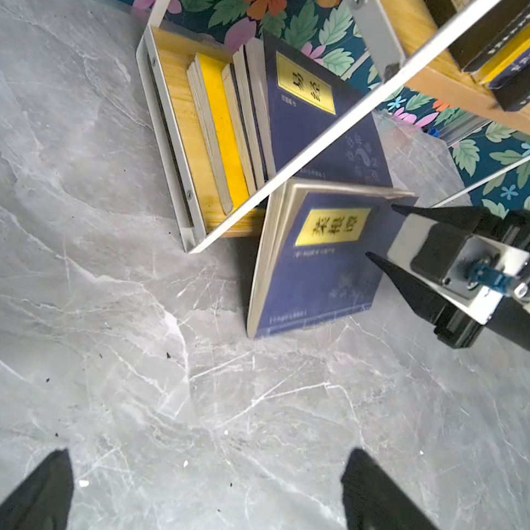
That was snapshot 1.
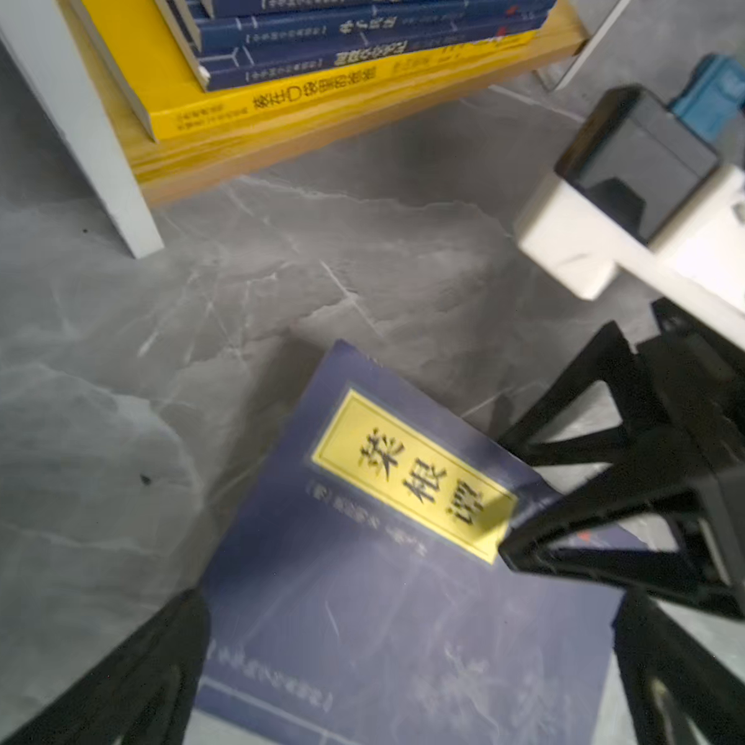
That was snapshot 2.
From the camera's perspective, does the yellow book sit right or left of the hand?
Left.
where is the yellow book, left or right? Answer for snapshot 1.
Right.
